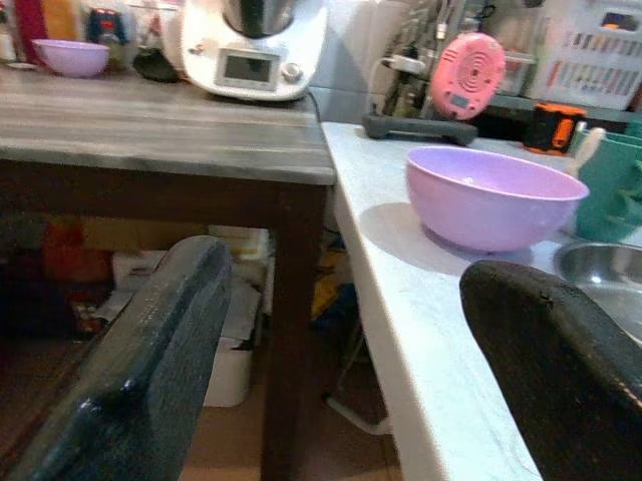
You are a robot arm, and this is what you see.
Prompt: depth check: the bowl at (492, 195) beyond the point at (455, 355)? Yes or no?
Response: Yes

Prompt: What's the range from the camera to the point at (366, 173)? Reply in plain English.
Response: Estimated at 19.9 in.

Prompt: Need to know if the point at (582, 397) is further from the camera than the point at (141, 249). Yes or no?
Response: No

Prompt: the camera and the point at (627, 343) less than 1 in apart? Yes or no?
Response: No

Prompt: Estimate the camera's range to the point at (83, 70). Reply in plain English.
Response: 33.6 in, roughly.

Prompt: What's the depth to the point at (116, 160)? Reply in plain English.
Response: Around 17.9 in.

